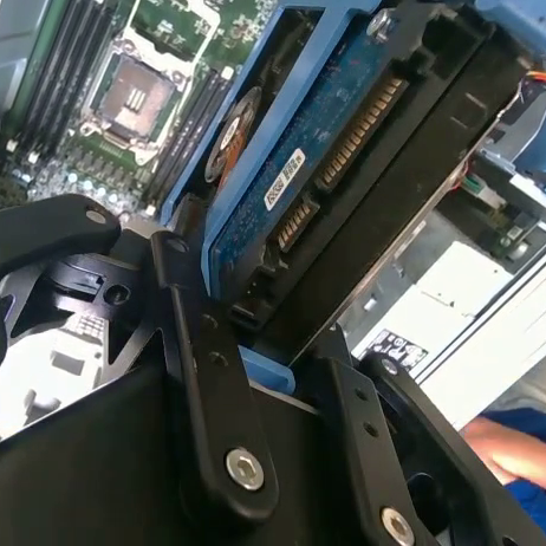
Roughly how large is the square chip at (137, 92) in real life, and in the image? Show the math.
True size ~ 6.2 cm
Edge pixels: (118, 132), (150, 69)
Apparent size = sqrt((150 - 118)**2 + (132 - 69)**2) = 71 px
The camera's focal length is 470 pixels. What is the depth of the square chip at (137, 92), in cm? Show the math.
Distance from the camera = focal length * true size / apparent size = 470 * 6.2 / 71 = 41.0 cm
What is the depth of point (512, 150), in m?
0.317
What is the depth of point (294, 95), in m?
0.117
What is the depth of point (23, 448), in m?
0.062
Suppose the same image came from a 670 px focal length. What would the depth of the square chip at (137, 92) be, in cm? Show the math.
Distance from the camera = focal length * true size / apparent size = 670 * 6.2 / 71 = 58.5 cm
